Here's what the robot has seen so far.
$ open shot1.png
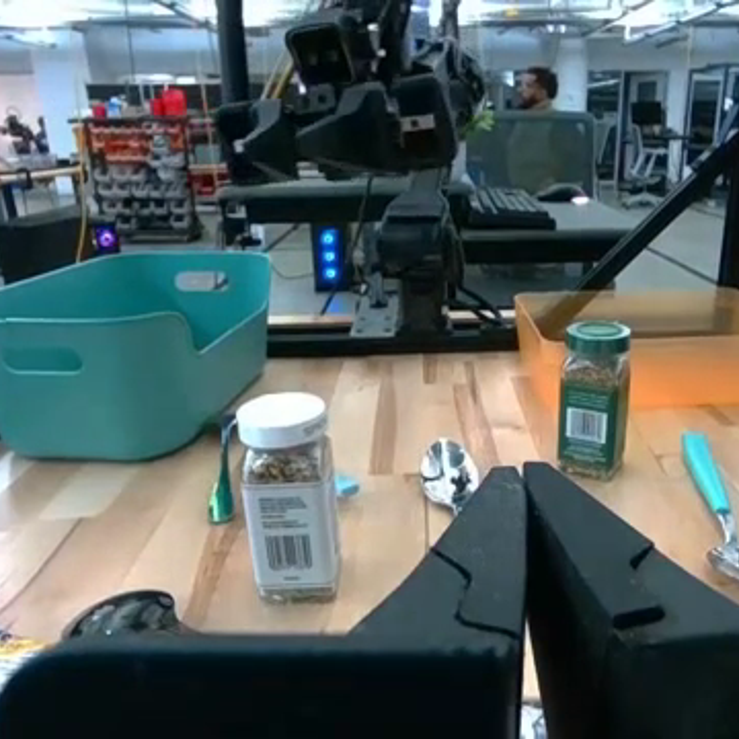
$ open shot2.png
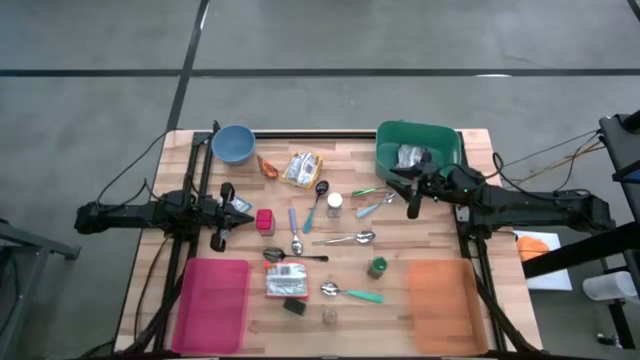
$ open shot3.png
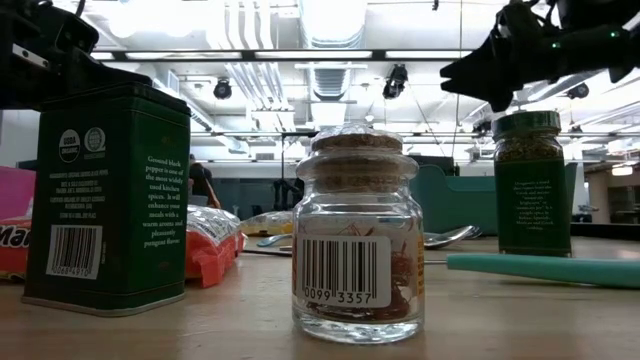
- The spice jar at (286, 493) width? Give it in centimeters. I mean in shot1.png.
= 4.5
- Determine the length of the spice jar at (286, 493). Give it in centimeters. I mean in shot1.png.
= 11.1
